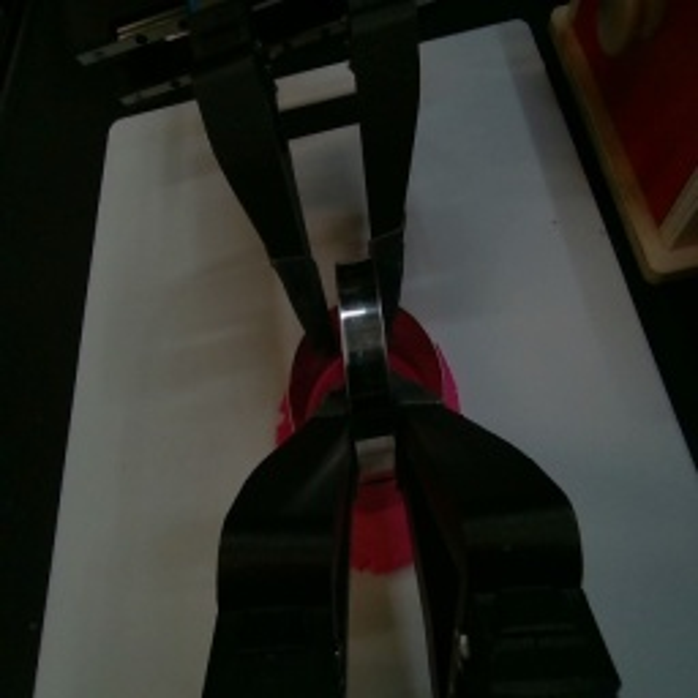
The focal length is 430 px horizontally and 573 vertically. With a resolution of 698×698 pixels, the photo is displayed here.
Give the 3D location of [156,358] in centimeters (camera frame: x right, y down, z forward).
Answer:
(-10.2, 0.3, 22.9)

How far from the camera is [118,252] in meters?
0.260

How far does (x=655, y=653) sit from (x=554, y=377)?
0.085 metres

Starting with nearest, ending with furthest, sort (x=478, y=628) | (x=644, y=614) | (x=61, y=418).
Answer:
(x=478, y=628) < (x=644, y=614) < (x=61, y=418)

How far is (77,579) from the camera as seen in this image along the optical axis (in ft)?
0.632

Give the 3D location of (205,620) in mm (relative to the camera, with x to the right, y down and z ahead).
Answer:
(-59, 85, 179)

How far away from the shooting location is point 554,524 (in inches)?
2.80

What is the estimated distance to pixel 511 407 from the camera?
0.192m

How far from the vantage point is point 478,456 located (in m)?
0.088

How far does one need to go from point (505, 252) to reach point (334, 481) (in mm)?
172

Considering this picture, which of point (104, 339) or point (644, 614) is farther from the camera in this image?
point (104, 339)

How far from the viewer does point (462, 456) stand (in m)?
0.089

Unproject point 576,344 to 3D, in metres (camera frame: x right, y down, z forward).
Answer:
(0.107, -0.002, 0.198)

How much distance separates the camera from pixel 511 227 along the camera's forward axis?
0.226 m

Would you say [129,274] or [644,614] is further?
[129,274]

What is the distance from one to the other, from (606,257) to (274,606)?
21.1cm

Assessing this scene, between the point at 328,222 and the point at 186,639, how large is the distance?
17.1cm

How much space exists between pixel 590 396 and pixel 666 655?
0.249 ft

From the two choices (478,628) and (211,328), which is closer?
(478,628)

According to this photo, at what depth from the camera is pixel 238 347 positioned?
225 mm

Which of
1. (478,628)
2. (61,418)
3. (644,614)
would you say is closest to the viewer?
(478,628)

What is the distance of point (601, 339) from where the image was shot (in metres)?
0.197

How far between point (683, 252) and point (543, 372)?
0.075 metres
